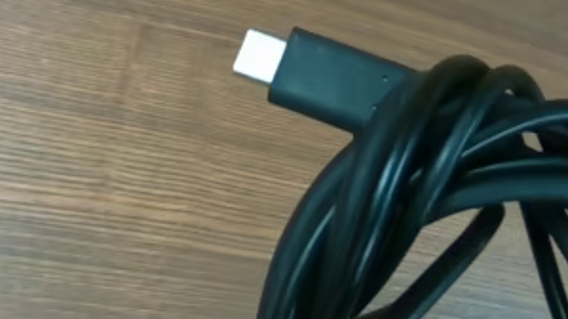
Prompt: So how far is the point at <257, 236> from the point at <4, 299>? Measure in mm. Answer in JSON.
Response: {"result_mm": 115}

Prompt: In this picture, how far from the camera is the point at <4, 299>? Measure in mm. Answer in JSON.
Response: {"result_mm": 259}

Prompt: What's the distance to the point at <80, 61> from the camera position? Measure in mm. Answer in JSON.
Response: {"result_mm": 288}

Prompt: Tell me the distance between the camera and the point at <257, 236>. Measure in mm. Answer in JSON.
Response: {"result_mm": 299}

